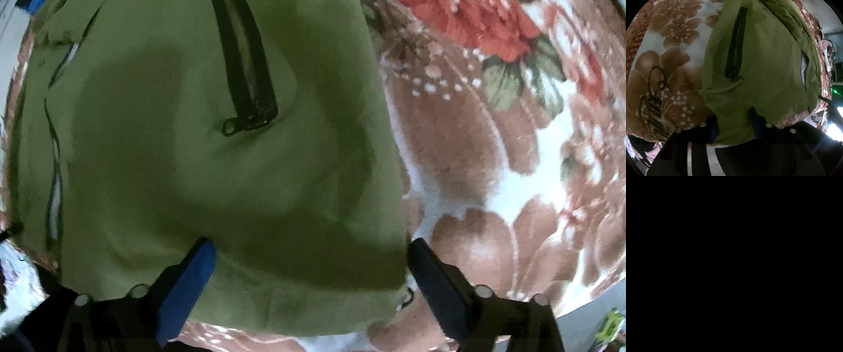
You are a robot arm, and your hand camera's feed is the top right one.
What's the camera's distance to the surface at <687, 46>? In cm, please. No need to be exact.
Approx. 10 centimeters.

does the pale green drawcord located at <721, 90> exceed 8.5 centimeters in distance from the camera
Yes.

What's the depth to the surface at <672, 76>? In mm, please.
Approx. 92 millimeters.

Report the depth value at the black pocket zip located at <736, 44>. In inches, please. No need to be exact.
Approx. 5 inches.

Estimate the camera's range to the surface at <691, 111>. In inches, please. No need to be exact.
Approx. 4 inches.

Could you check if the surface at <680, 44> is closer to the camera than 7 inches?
Yes.

